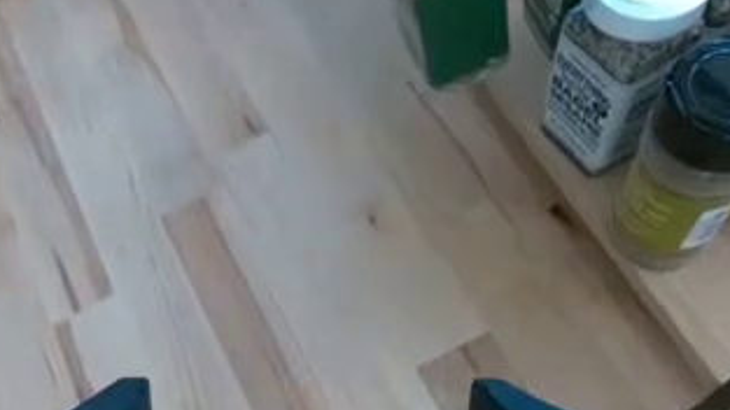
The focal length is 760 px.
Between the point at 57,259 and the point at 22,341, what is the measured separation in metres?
0.056

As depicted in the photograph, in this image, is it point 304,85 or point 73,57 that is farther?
point 73,57

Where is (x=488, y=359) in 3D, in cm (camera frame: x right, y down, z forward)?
(6.3, 8.1, 40.2)

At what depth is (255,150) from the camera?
0.479 m

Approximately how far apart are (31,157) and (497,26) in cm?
31.1

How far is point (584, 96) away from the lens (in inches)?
14.28

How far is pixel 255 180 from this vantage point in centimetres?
46.7

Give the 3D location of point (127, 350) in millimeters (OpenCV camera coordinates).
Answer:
(-137, 84, 417)

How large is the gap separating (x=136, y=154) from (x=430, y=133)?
0.616ft

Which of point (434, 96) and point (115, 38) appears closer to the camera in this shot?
point (434, 96)

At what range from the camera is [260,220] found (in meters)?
0.454

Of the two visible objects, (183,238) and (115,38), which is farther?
(115,38)

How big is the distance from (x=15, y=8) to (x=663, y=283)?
0.487m

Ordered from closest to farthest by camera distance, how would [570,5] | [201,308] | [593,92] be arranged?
[593,92], [570,5], [201,308]

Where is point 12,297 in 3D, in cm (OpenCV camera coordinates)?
(-21.8, 5.6, 43.9)

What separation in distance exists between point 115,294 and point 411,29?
0.743ft

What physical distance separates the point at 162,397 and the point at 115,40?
0.271 metres

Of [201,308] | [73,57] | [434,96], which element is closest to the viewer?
[201,308]

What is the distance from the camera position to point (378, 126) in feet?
1.573

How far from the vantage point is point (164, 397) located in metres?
0.402

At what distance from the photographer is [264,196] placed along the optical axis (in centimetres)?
46.1

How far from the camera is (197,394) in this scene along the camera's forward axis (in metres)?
0.401

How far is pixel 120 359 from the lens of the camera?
1.360 ft
